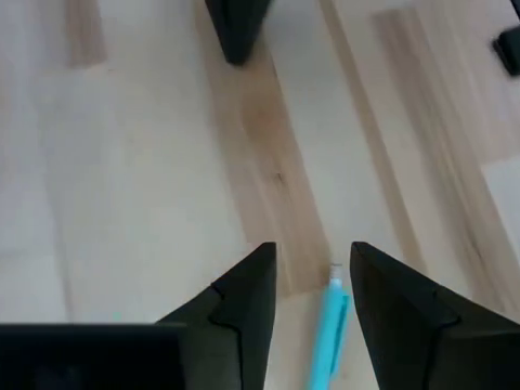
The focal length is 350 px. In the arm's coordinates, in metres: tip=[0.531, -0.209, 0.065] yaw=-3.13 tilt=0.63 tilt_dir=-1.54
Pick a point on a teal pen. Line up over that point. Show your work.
Teal pen: at (336, 299)
Where the gripper would land: (307, 274)
Offset right in the picture ≈ 0.013 m
Offset up in the picture ≈ -0.012 m
Picture right, in the arm's axes = (cos(yaw), sin(yaw)) = (cos(-3.13), sin(-3.13)) = (-1.000, -0.012)
Picture up, in the arm's axes = (-sin(yaw), cos(yaw)) = (0.012, -1.000)
Move = offset right * picture right + offset up * picture up = 0.013 * (-1.000, -0.012) + (-0.012) * (0.012, -1.000) = (-0.013, 0.012) m
Goal = tip + move = (0.531, -0.209) + (-0.013, 0.012) = (0.518, -0.197) m
Distance to move = sqrt((-0.013)^2 + 0.012^2) = 0.018 m
Lined up before moving (within 0.02 m)? 0.018 < 0.02, so yes
